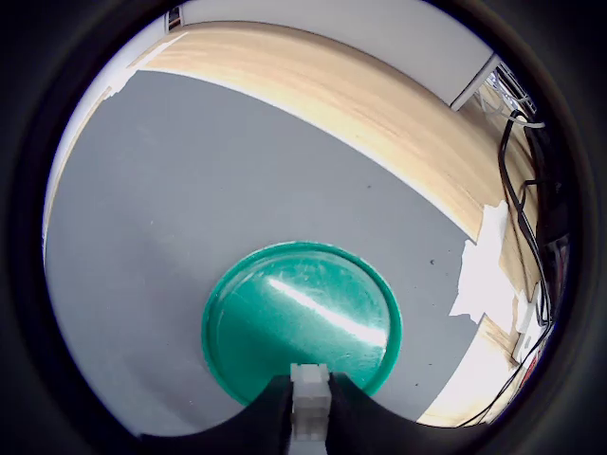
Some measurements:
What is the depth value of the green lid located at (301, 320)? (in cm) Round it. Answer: Looks like 11 centimeters.
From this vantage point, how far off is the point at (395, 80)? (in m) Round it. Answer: Close to 0.14 meters.
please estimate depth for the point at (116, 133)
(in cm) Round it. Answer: Its depth is about 12 centimeters.
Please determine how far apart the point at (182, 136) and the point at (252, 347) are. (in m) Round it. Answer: Somewhere around 0.11 meters.
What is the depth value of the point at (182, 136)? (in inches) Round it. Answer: The camera is 5 inches from the point at (182, 136).
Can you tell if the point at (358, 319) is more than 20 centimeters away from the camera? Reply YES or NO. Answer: NO.
